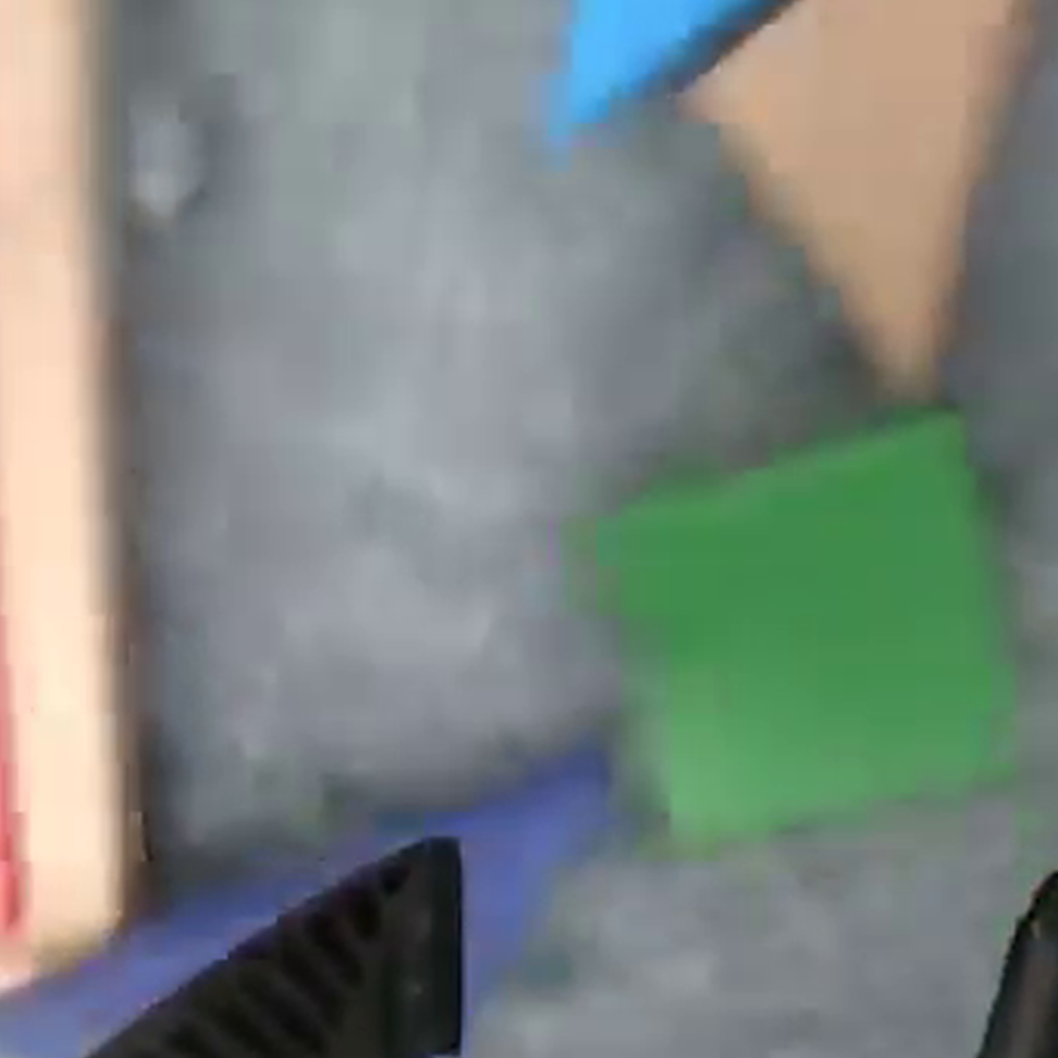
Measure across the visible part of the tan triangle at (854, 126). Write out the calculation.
True span ≈ 2.6 cm
Opposite edges: (700, 84), (982, 162)
Span in the image = sqrt((982 - 700)^2 + (162 - 84)^2) = 293 px
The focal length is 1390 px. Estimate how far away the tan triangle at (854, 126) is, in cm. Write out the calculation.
Distance = focal length * true span / span in the image = 1390 * 2.6 / 293 = 12.3 cm
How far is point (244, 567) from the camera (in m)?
0.145
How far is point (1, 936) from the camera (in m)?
0.153
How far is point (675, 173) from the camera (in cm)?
12.9
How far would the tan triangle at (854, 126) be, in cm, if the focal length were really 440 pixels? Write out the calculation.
Distance = focal length * true span / span in the image = 440 * 2.6 / 293 = 3.9 cm
